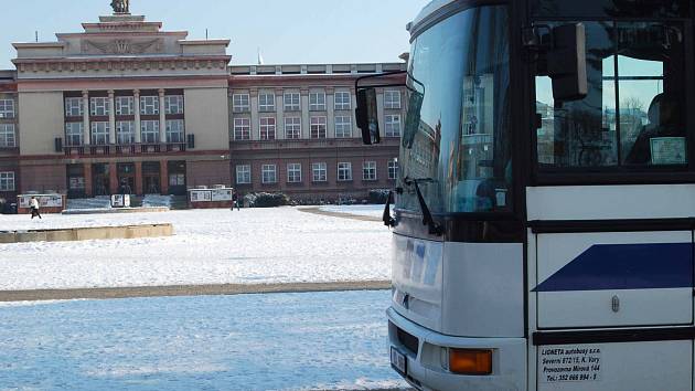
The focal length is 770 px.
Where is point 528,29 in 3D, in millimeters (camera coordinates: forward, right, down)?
(4473, 1056, -966)

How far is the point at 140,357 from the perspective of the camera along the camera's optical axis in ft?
25.7

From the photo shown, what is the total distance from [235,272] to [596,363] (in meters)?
11.4

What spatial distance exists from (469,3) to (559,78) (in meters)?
0.73

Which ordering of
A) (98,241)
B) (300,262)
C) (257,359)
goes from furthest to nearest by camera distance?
(98,241) → (300,262) → (257,359)

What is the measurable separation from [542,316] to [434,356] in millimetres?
695

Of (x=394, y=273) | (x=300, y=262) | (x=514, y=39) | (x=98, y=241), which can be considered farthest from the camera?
(x=98, y=241)

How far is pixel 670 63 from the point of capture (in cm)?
460

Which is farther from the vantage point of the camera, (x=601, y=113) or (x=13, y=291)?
(x=13, y=291)

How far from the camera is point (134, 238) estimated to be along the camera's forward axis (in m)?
25.7

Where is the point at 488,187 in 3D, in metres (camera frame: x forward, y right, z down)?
(4.51, 0.83, -0.05)

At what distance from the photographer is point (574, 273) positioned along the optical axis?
454 cm

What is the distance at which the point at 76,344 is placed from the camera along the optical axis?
848 cm

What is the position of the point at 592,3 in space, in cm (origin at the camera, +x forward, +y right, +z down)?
(454, 145, -113)

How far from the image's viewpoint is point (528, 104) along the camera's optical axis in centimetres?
452

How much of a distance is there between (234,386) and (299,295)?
525 centimetres

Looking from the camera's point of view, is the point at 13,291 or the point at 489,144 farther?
the point at 13,291

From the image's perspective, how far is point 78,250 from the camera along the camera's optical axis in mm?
21406

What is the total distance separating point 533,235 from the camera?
4.53 metres

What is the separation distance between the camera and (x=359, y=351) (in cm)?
790

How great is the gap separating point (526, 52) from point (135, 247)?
1921 cm

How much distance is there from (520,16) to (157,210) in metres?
62.7
